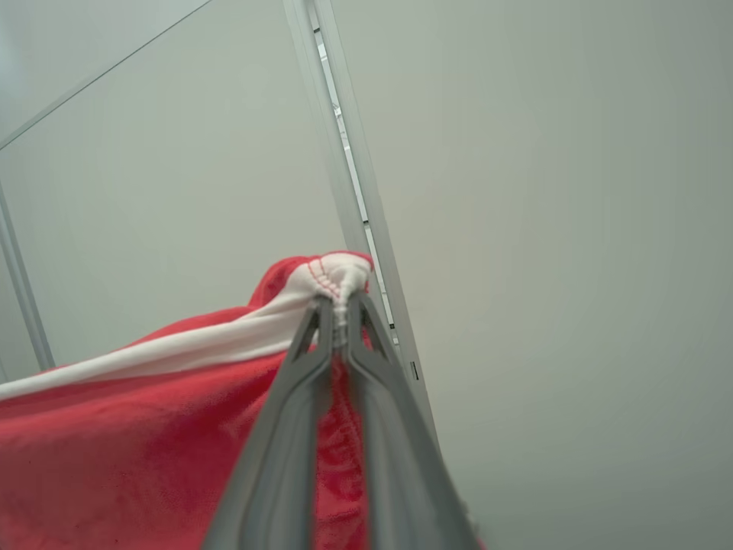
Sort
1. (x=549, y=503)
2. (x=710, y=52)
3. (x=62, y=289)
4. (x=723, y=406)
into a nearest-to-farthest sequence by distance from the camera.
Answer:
(x=710, y=52) → (x=723, y=406) → (x=549, y=503) → (x=62, y=289)

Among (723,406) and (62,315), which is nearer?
(723,406)

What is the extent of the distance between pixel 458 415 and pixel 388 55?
0.531 metres

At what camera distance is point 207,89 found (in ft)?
1.939

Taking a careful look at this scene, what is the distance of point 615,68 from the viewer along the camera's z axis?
465 mm

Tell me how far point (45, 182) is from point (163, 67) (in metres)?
0.372

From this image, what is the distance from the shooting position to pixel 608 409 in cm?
53.4

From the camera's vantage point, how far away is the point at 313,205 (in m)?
0.583

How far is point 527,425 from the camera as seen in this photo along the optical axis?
560 mm

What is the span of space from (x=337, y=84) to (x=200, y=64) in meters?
0.243

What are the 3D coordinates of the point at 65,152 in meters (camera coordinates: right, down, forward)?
(-0.596, -0.244, 0.680)

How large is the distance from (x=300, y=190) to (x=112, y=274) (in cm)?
43.7

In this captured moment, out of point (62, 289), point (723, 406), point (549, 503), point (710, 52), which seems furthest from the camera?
point (62, 289)

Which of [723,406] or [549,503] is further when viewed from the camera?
[549,503]

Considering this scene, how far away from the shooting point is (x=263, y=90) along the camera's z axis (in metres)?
0.571

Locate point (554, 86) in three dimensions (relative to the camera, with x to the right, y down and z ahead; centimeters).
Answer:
(23.1, -23.2, 48.5)

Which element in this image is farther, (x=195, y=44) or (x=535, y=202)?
(x=195, y=44)

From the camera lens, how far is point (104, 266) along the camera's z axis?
70.0 centimetres

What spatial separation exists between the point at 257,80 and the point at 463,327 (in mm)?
488

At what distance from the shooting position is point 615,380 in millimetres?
526

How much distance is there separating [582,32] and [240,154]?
1.607 ft

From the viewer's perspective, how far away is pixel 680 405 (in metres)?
0.511

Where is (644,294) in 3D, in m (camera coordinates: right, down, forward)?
(0.344, 0.024, 0.499)
